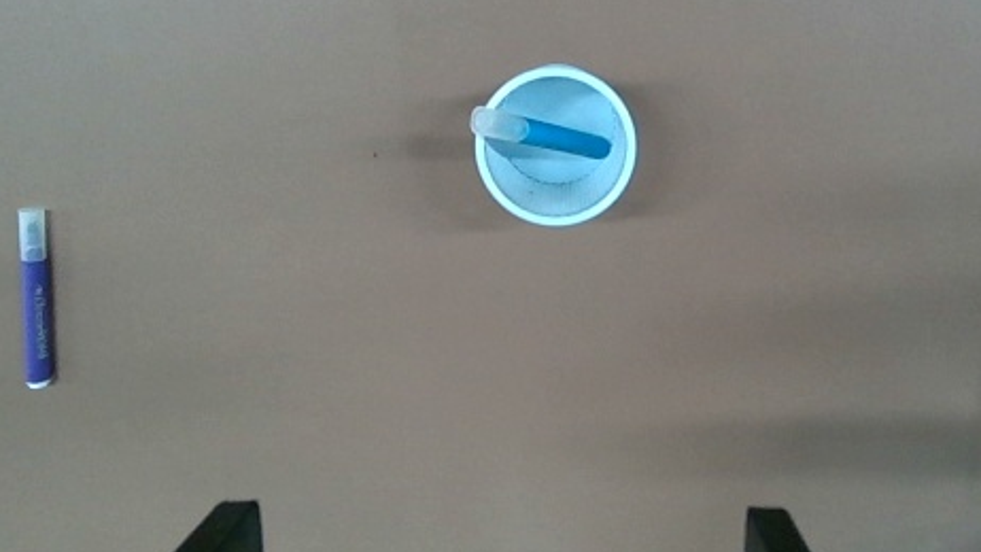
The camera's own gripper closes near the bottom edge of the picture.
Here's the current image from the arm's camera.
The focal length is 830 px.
The blue cup @ (555, 187) is how far from the camera in mm? Use a full sentence. Answer: The blue cup @ (555, 187) sits 549 millimeters from the camera.
If the end effector should aim straight at the blue cup @ (555, 187), what in-plane move is needed in mm? Use a full sentence. Answer: Pointing the fingers straight at the blue cup @ (555, 187) calls for a shift of 8 millimeters right and 42 millimeters up.
